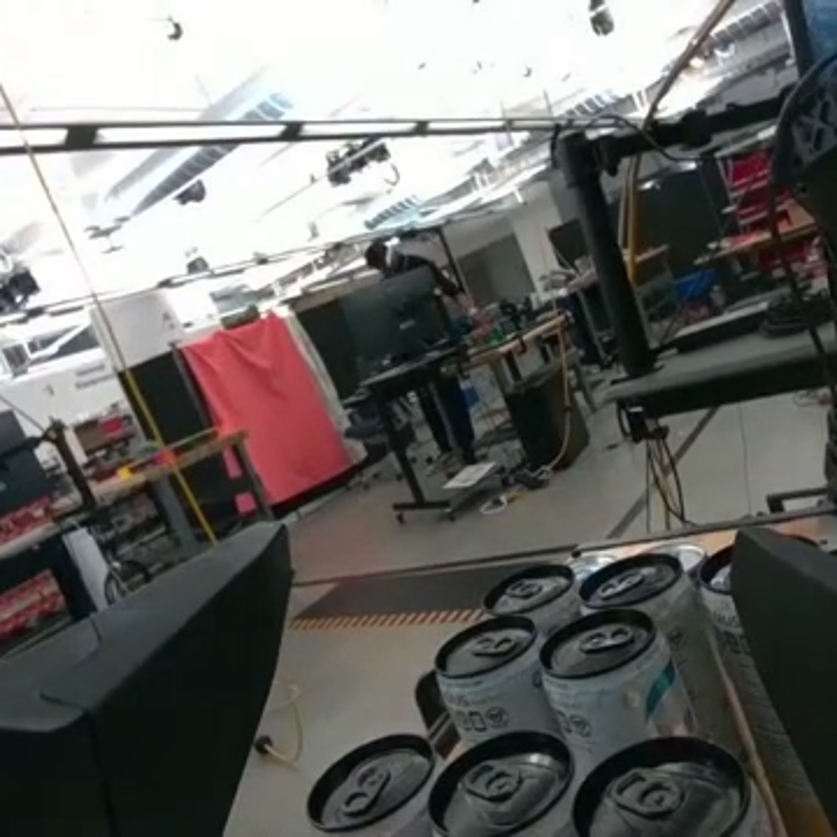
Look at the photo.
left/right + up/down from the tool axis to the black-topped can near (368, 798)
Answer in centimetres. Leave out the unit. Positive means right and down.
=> [-3.9, +17.4]
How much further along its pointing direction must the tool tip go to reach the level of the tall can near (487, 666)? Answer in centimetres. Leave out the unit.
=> 19.3
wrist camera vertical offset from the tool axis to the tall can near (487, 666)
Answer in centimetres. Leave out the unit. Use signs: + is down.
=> +16.8
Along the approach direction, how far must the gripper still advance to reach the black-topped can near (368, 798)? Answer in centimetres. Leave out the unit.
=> 12.2
